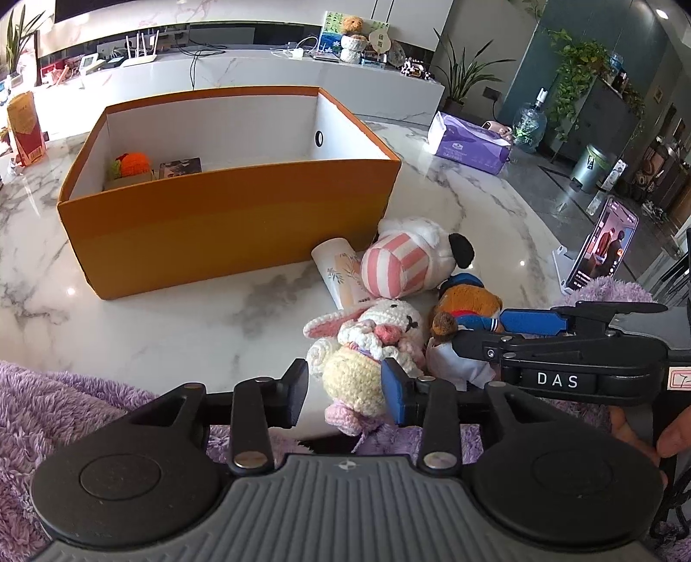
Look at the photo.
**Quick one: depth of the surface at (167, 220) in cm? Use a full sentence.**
Measured from the camera, the surface at (167, 220) is 21.7 cm away.

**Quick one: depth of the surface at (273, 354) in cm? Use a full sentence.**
Measured from the camera, the surface at (273, 354) is 25.7 cm away.

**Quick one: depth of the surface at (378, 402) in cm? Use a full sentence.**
Measured from the camera, the surface at (378, 402) is 18.6 cm away.

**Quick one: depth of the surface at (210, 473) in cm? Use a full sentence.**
Measured from the camera, the surface at (210, 473) is 5.2 cm away.

